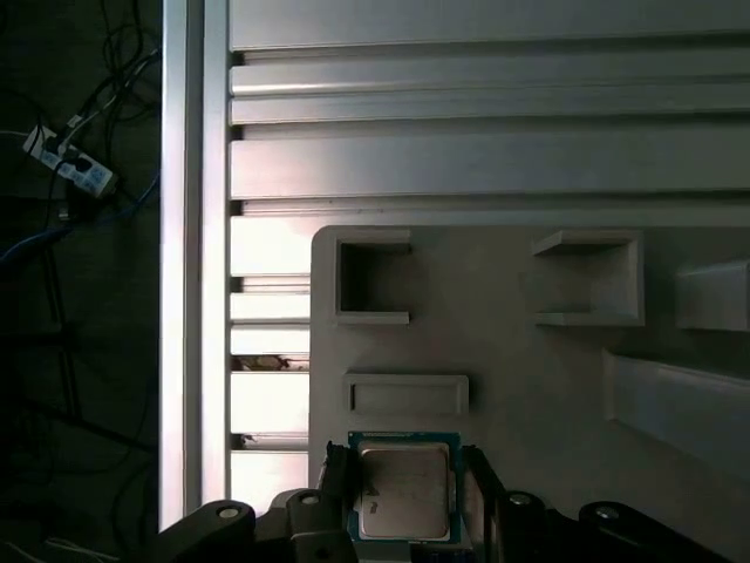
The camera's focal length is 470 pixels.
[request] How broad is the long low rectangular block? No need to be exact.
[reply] 19 millimeters.
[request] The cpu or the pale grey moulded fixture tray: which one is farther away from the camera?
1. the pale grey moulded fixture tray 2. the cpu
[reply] 1
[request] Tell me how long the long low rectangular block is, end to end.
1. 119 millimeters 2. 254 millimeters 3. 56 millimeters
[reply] 3
